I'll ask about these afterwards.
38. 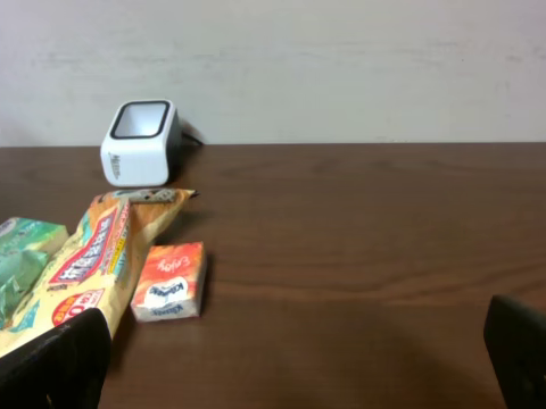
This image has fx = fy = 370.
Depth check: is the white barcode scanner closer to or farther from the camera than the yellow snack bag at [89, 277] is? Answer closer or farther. farther
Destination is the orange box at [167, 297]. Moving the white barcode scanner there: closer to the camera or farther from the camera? closer
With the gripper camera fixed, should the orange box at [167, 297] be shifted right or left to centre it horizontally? right
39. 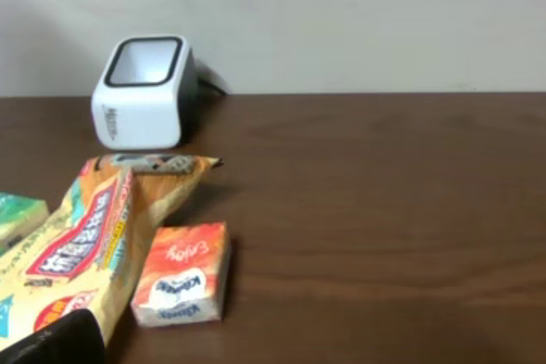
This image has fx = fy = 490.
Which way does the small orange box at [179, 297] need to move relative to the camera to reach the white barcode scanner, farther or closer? farther
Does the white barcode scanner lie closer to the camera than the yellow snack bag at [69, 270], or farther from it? farther
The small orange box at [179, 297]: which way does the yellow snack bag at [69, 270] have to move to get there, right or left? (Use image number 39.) right
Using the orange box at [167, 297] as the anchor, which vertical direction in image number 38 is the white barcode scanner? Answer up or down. up
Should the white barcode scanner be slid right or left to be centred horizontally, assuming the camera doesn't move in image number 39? right
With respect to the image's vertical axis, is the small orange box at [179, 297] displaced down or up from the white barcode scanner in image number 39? down
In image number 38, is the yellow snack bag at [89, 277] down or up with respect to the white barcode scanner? down
